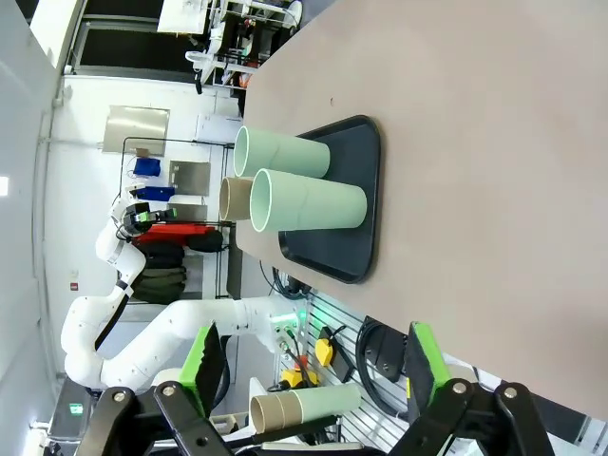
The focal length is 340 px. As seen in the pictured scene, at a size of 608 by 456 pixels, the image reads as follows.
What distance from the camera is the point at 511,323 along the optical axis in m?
0.291

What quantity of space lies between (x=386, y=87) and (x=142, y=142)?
407.8cm

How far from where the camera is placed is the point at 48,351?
344.1 cm

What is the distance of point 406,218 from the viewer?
43.7cm

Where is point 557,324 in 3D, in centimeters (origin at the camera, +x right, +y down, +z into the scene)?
(22.8, 7.8, 24.6)

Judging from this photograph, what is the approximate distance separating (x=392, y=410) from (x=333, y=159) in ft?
1.702

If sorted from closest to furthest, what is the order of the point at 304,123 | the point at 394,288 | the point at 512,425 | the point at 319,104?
the point at 512,425 < the point at 394,288 < the point at 319,104 < the point at 304,123

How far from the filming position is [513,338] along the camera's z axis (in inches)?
11.33

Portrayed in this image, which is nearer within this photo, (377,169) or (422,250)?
(422,250)

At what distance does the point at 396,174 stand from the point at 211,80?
11.621 ft

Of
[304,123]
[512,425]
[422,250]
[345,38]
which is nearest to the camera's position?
[512,425]

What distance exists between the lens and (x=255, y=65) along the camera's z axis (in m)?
2.885

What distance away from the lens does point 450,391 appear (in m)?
0.090

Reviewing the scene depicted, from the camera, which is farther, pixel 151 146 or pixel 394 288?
pixel 151 146

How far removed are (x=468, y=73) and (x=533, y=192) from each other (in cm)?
16.1

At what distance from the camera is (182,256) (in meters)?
4.091

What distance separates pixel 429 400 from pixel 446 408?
0.013 m

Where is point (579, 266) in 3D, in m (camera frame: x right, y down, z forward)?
(0.237, 0.025, 0.231)

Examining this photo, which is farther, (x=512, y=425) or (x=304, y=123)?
(x=304, y=123)

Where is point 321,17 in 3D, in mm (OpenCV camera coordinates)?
(34, -482, 643)

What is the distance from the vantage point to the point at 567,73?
0.742 feet

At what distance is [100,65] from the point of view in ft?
11.481

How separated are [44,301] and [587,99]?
4.857 meters
